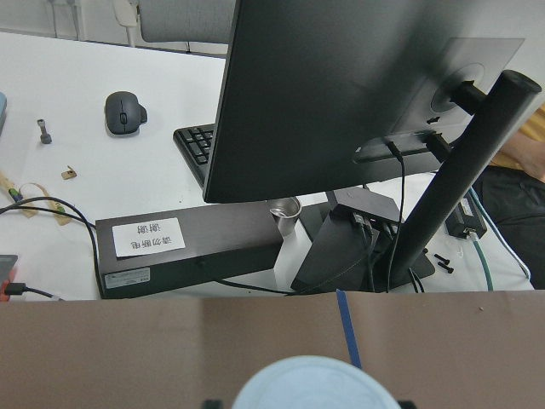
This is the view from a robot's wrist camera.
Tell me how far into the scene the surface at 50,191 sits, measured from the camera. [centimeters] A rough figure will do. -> 58 cm.
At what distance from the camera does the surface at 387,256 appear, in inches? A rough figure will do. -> 22 in.
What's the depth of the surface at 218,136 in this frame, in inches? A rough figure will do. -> 15 in.
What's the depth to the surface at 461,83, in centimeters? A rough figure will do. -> 43 cm.
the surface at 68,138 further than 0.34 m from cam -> Yep.
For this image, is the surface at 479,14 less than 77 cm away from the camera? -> Yep.
